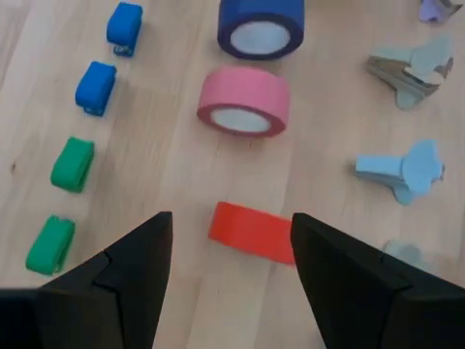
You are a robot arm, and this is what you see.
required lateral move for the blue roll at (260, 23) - Right.
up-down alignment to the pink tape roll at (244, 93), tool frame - 35 mm up.
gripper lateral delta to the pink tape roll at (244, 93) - 12 mm to the right.
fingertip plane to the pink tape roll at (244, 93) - 94 mm.
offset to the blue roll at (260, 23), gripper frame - 26 mm to the right, 76 mm up, 135 mm forward.
